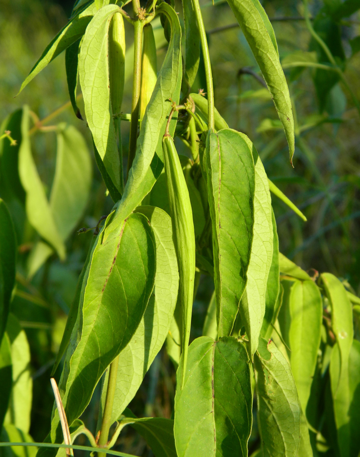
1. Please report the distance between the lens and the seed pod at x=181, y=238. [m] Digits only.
0.156
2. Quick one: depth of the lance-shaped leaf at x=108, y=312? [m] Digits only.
0.165
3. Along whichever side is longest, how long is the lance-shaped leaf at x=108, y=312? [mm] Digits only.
65
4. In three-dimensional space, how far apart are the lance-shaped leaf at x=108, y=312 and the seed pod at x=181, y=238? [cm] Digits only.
2.9
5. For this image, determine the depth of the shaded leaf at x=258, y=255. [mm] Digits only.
166
